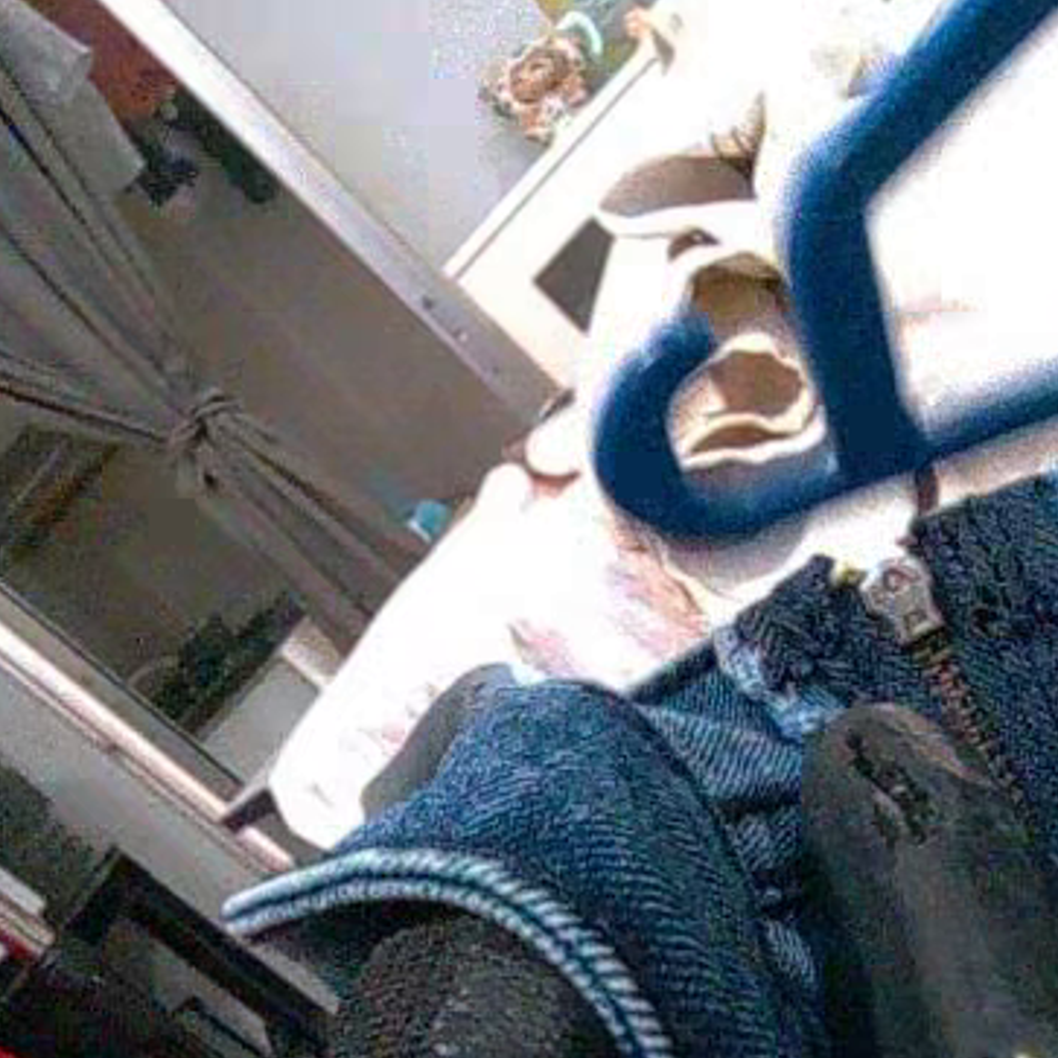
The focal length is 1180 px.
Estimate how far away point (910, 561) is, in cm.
12.1
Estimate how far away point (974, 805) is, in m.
0.07
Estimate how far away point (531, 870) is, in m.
0.07
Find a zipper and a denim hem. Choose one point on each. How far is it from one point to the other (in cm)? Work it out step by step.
Zipper: at (896, 590), depth ~ 12.0 cm
Denim hem: at (476, 887), depth ~ 6.8 cm
Offset across the image ~ 4.2 cm
Depth offset = 12.0 - 6.8 = 5.2 cm
Straight-line distance = sqrt(offset across the image**2 + depth offset**2) = sqrt(4.2**2 + 5.2**2) = 6.7 cm
